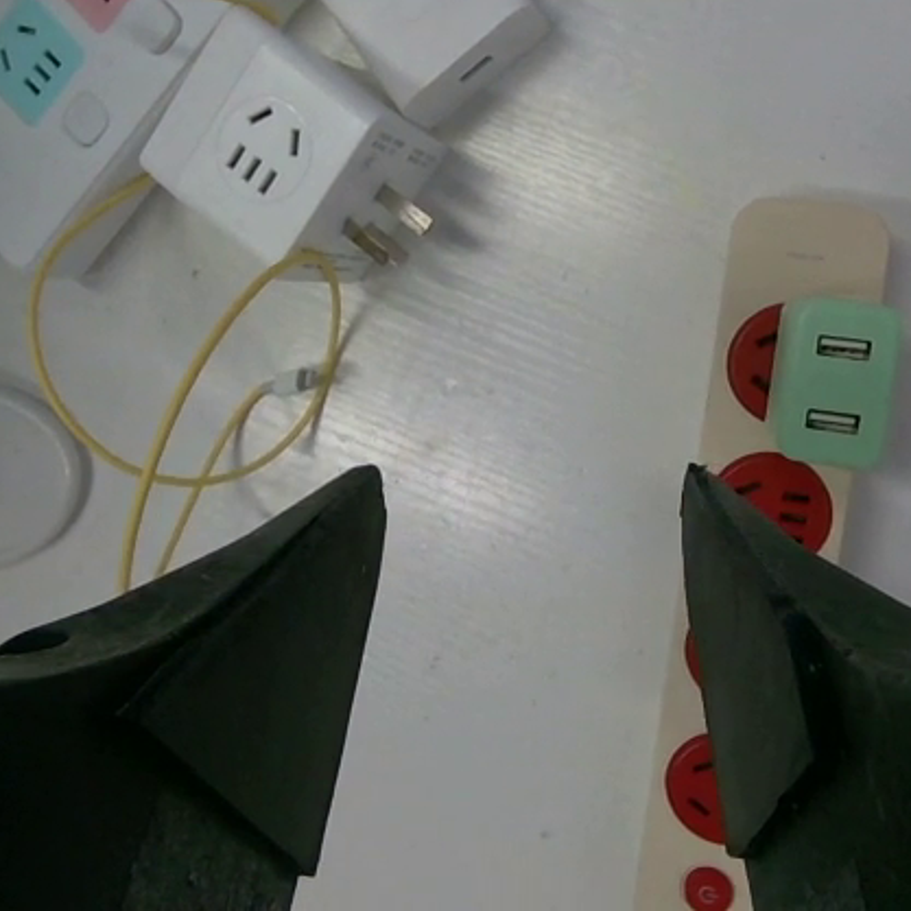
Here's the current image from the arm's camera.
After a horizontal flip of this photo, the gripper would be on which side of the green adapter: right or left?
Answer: Right
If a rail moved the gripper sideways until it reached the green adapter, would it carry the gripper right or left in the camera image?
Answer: Right
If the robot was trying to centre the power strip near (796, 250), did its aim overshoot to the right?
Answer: No
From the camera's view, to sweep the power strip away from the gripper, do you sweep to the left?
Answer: No
